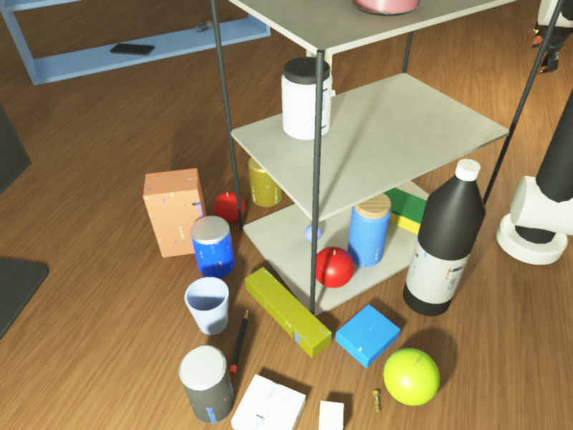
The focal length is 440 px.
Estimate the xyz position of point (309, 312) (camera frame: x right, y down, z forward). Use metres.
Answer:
(0.041, 0.171, 0.780)

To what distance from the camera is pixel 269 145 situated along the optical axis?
30.42 inches

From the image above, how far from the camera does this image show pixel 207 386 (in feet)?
1.965

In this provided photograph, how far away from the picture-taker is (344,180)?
699mm

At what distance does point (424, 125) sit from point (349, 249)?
274mm

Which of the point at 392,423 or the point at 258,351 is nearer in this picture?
the point at 392,423

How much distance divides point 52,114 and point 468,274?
1264mm

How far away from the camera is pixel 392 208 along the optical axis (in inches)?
37.68

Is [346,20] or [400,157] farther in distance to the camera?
[400,157]

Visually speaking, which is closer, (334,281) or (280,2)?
(280,2)

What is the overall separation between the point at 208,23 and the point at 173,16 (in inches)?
11.35

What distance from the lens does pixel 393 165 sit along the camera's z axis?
0.725 m

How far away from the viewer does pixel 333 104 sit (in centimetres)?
87.0

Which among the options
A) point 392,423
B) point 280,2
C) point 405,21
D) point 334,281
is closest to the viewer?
point 405,21

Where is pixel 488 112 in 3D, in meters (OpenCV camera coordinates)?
(0.603, -0.304, 1.318)

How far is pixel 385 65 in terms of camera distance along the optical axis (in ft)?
5.122

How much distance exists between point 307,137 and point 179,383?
1.532 feet

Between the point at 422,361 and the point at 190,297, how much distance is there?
39.3 centimetres

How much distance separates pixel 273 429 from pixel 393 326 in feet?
0.871

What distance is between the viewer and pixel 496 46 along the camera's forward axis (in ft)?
5.428

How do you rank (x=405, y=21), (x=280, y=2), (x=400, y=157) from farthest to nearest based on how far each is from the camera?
(x=400, y=157) → (x=280, y=2) → (x=405, y=21)

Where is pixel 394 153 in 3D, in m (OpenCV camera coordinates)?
(0.182, -0.104, 0.748)

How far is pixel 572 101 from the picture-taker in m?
0.735
